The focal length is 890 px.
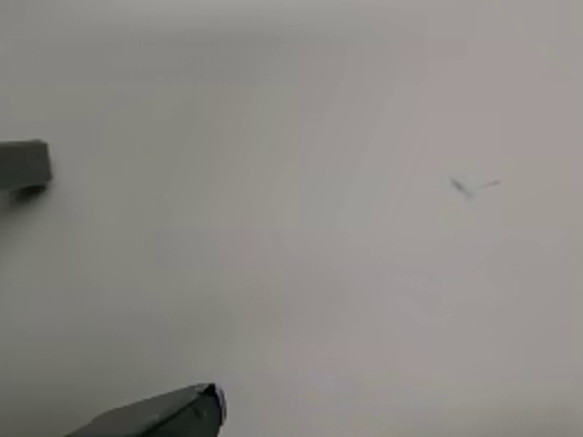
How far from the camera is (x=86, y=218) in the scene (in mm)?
221

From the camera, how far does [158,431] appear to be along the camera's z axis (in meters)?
0.083

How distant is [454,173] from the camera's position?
22.3cm

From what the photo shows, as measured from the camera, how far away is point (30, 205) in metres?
0.223
